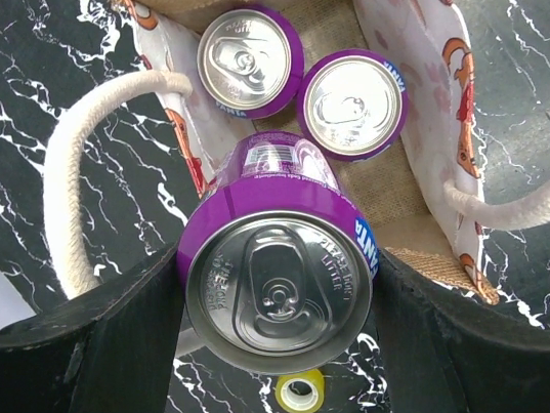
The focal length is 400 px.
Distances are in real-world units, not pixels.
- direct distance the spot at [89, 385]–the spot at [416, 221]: 29.9 centimeters
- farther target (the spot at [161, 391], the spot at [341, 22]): the spot at [341, 22]
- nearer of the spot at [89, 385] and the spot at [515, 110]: the spot at [89, 385]
